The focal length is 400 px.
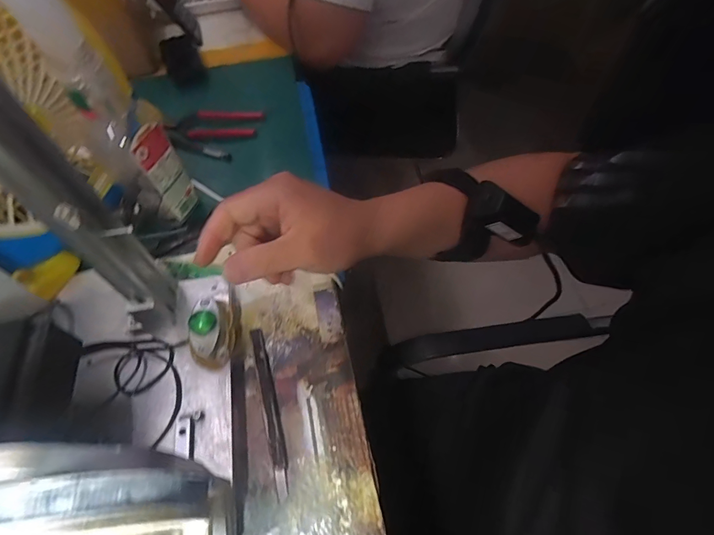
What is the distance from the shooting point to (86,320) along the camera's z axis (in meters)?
0.40

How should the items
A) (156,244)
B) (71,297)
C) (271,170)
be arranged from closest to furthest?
1. (71,297)
2. (156,244)
3. (271,170)

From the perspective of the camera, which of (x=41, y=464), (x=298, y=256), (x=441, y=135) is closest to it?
(x=41, y=464)

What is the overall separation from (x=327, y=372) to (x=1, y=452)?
0.801ft

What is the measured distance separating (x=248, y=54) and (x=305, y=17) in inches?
4.43

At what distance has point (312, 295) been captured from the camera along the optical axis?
1.322 feet

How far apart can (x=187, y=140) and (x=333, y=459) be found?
0.45 meters

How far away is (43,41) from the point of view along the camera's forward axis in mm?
305

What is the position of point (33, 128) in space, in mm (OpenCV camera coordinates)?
(-184, -79, 230)

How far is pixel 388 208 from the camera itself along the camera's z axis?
33.7 cm

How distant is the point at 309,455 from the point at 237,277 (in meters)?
0.17

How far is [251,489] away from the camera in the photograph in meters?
0.33

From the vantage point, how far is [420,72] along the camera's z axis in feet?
2.64

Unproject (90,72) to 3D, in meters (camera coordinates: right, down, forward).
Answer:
(-0.221, -0.162, 0.336)

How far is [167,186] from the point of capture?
434mm

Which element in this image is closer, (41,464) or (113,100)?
(41,464)

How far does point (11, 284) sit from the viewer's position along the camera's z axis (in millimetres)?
349

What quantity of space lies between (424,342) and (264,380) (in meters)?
0.24

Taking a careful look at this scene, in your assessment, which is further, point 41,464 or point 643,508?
point 643,508

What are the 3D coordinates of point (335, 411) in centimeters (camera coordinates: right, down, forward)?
(-1.9, 12.6, 35.3)

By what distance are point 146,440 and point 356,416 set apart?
0.17 m

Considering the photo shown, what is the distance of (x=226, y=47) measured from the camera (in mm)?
671

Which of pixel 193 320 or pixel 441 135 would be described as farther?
pixel 441 135
